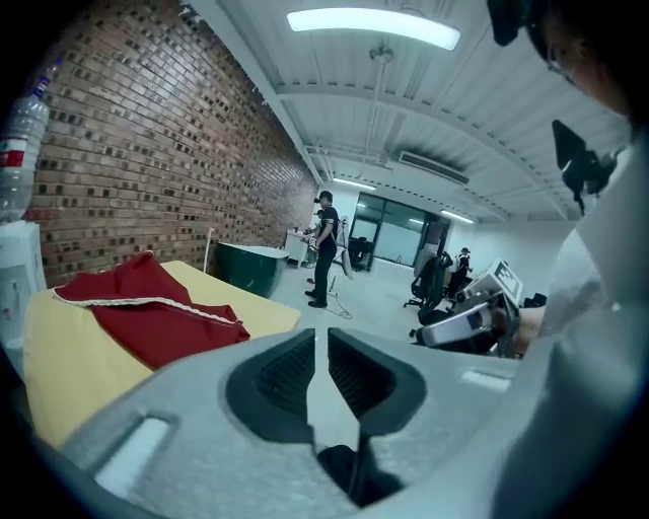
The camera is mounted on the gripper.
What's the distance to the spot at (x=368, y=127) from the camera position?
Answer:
~2.14 m
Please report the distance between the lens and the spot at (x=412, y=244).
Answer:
~3.85 m
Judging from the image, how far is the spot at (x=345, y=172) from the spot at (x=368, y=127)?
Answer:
~2.06 m
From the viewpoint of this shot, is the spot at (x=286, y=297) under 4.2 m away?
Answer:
yes
